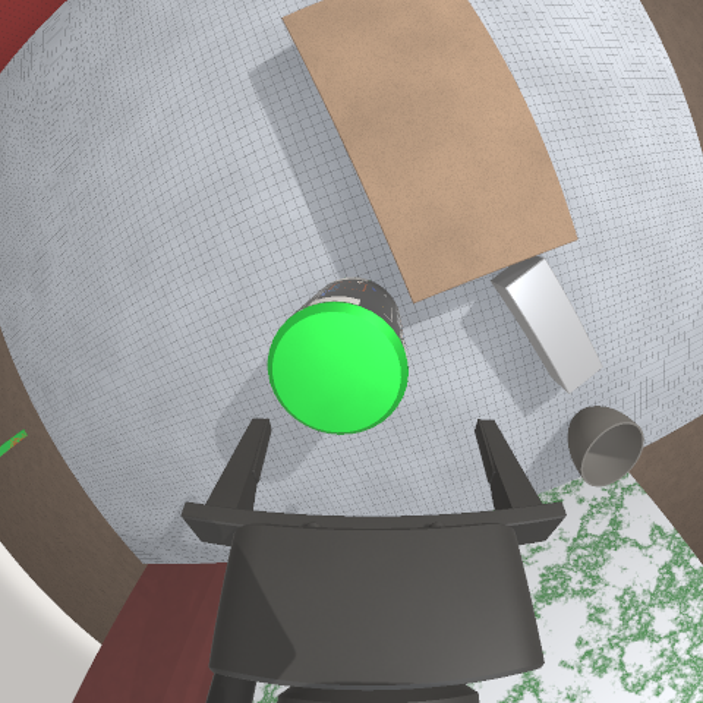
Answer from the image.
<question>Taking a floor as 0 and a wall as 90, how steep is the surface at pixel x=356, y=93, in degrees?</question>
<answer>approximately 0 degrees</answer>
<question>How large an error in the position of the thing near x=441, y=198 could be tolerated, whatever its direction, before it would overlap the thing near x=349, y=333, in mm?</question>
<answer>approximately 12 mm</answer>
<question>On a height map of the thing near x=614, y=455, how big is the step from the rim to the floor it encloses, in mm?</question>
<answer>approximately 50 mm</answer>
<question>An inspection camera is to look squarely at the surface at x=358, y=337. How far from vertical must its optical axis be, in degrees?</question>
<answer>approximately 0 degrees</answer>
